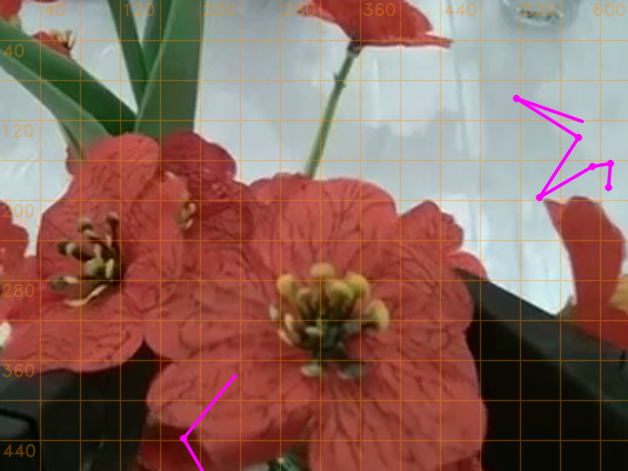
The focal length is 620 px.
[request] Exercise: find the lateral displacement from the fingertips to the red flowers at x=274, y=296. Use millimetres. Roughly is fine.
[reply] left: 7 millimetres
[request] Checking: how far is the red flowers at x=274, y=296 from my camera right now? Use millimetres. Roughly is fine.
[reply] ~74 millimetres
